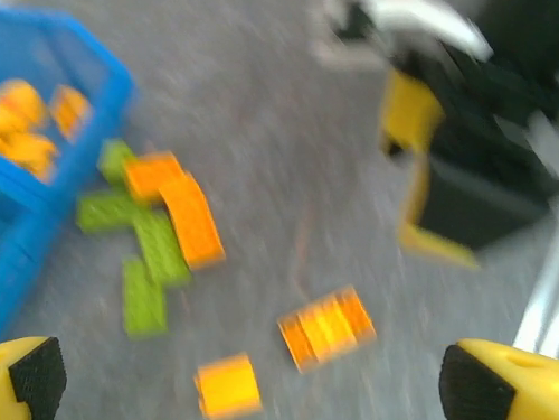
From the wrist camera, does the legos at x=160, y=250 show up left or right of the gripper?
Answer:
Left.
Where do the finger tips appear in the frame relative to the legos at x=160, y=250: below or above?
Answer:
Below.
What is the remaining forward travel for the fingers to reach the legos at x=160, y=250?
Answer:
24.2 cm.
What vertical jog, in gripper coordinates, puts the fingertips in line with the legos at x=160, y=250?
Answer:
Down: 13.1 cm.
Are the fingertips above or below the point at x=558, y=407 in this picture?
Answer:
Above.
